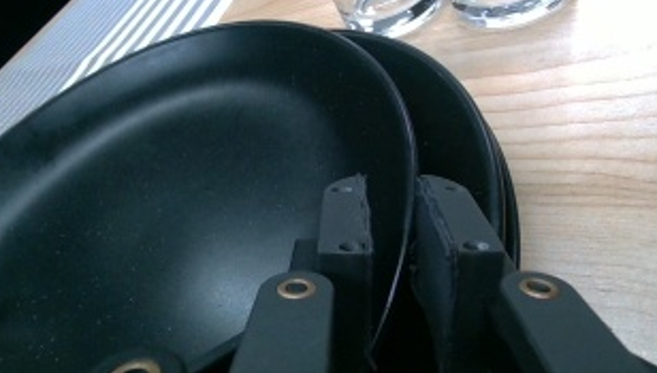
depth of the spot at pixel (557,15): 19.7 cm.
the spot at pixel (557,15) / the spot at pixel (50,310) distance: 24.1 cm.
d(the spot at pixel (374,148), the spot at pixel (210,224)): 7.5 cm.
